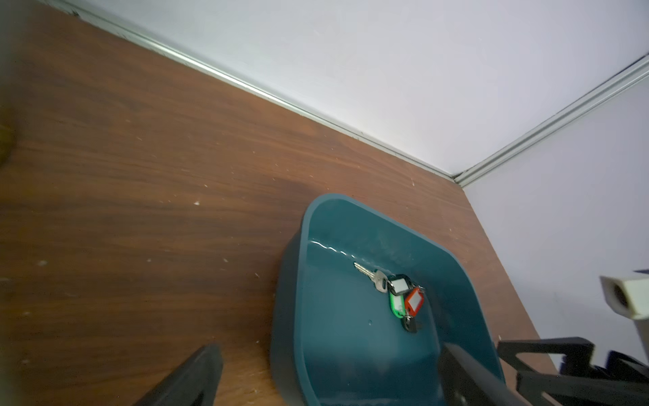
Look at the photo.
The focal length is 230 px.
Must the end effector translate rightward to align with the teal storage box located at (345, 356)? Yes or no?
Yes.
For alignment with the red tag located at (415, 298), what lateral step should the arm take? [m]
Right 0.120 meters.
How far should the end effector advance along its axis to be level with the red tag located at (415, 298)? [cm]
16.1 centimeters.
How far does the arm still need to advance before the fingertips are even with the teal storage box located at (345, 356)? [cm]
7.5 centimeters.
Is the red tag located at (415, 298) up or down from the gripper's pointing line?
Down.
